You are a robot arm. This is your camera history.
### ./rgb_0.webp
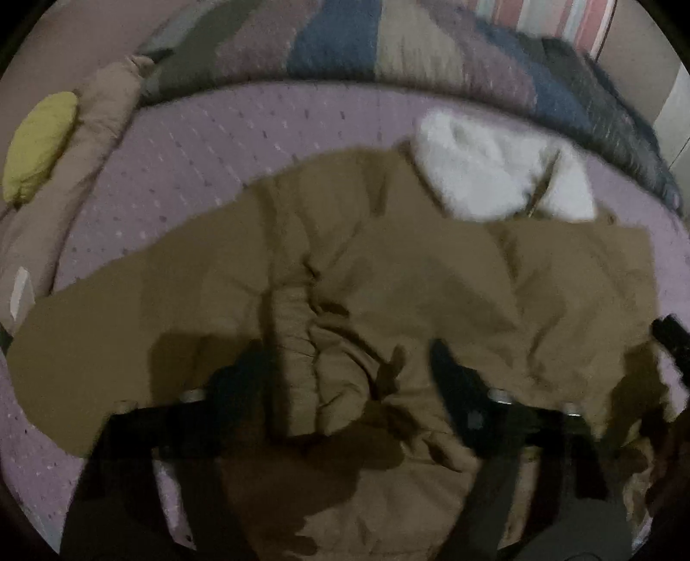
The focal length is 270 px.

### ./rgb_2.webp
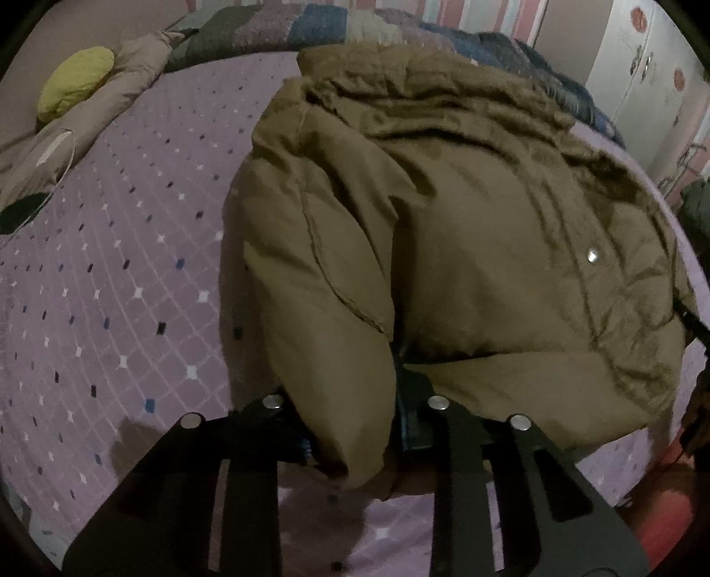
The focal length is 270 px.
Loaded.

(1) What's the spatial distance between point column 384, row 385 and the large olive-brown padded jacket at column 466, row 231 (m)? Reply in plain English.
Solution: Between point column 384, row 385 and the large olive-brown padded jacket at column 466, row 231, the distance is 0.082 metres.
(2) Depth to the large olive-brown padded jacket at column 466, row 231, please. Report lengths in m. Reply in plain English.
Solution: The range from the camera to the large olive-brown padded jacket at column 466, row 231 is 0.123 metres.
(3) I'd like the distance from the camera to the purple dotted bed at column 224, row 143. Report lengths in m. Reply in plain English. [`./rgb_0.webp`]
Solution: Looking through the camera, the purple dotted bed at column 224, row 143 is about 0.323 metres away.
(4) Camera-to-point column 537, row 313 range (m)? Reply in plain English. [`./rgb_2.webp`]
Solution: The estimated depth of point column 537, row 313 from the camera is 0.120 metres.
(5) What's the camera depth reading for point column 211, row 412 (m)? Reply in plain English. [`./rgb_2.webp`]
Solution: From where the picture was taken, point column 211, row 412 is about 0.122 metres away.
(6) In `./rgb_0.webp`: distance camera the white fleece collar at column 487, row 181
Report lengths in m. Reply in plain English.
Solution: The white fleece collar at column 487, row 181 appears at a camera distance of 0.223 metres.
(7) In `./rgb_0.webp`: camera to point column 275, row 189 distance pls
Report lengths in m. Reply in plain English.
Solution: The distance from the camera to point column 275, row 189 comes out to 0.226 metres.
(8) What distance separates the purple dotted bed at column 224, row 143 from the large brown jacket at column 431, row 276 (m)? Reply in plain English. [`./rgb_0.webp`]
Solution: The real-world distance between the purple dotted bed at column 224, row 143 and the large brown jacket at column 431, row 276 is approximately 0.341 metres.
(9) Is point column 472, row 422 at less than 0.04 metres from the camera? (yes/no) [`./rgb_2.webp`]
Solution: no
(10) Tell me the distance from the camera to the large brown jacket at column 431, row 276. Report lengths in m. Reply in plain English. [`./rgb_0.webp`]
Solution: The large brown jacket at column 431, row 276 appears at a camera distance of 0.154 metres.
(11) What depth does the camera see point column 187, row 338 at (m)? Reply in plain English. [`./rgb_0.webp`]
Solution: The photo places point column 187, row 338 at a depth of 0.180 metres.
